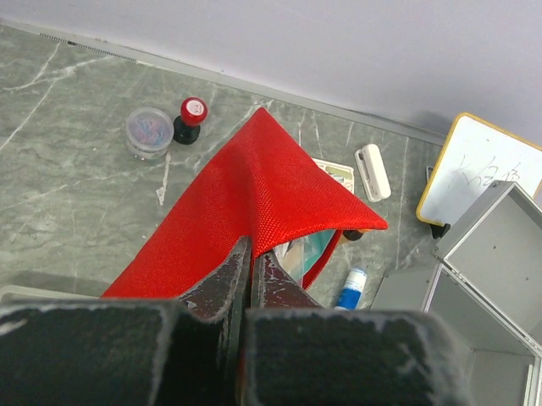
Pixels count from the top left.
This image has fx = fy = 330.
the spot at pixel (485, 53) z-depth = 52.8 centimeters.
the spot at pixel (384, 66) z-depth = 56.2 centimeters.
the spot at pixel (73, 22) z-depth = 47.1 centimeters.
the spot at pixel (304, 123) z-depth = 61.2 centimeters.
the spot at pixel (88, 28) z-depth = 48.2 centimeters.
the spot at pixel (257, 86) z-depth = 59.1 centimeters.
